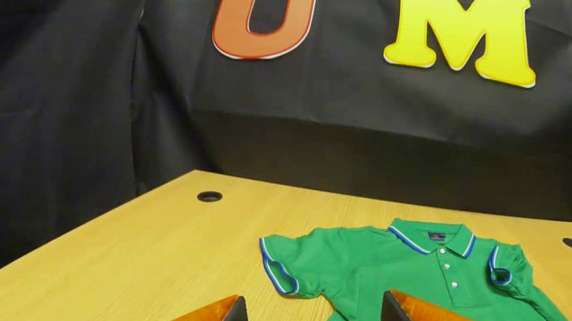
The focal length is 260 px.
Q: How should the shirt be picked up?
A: Gently pinch a fold of the fabric.
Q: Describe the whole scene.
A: A green collared shirt with blue and white trim is spread on a yellowish wooden table, its sleeves out to the sides. Behind the table hangs black fabric with a partly visible orange letter and a yellow letter M. Orange and dark gripper tips show at the bottom edge.
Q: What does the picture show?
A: A green polo shirt lies on a light wooden table in front of a black cloth backdrop with large colorful letters on it.
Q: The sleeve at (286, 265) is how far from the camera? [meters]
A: 0.303
